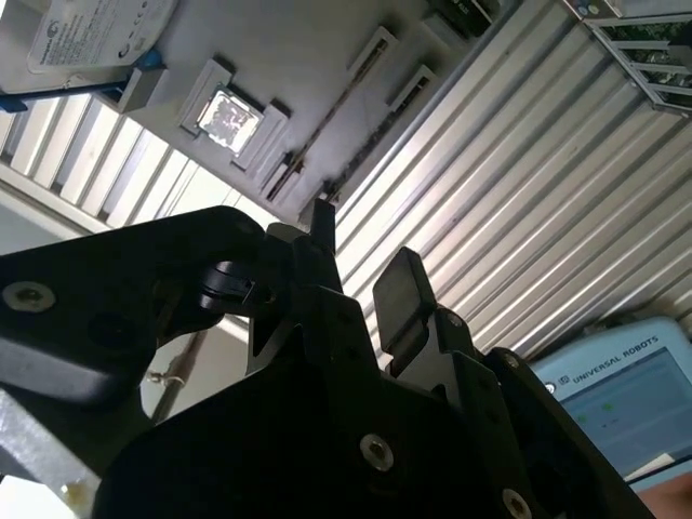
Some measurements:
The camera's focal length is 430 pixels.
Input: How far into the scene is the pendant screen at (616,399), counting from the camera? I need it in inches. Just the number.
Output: 16.0
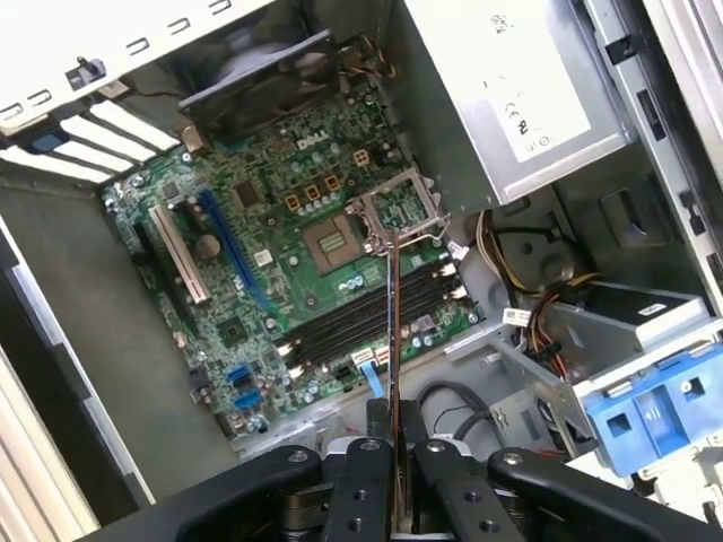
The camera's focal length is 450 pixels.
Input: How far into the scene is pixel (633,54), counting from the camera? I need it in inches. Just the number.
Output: 8.8
